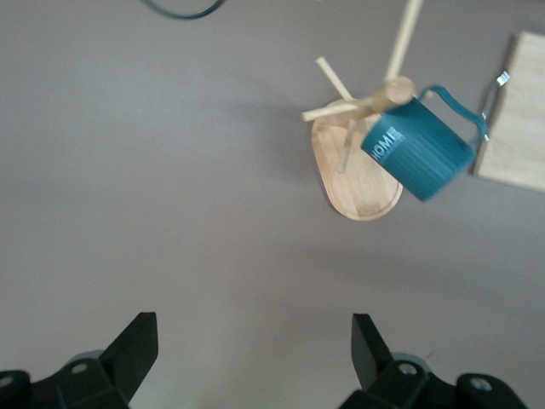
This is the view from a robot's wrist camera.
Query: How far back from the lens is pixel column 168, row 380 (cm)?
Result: ~67.4 centimetres.
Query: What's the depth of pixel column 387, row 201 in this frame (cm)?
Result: ~59.4 centimetres.
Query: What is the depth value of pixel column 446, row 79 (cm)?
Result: ~56.6 centimetres.
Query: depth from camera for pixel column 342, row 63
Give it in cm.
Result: ~56.6 centimetres.
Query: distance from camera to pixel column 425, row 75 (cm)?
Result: ~56.6 centimetres.
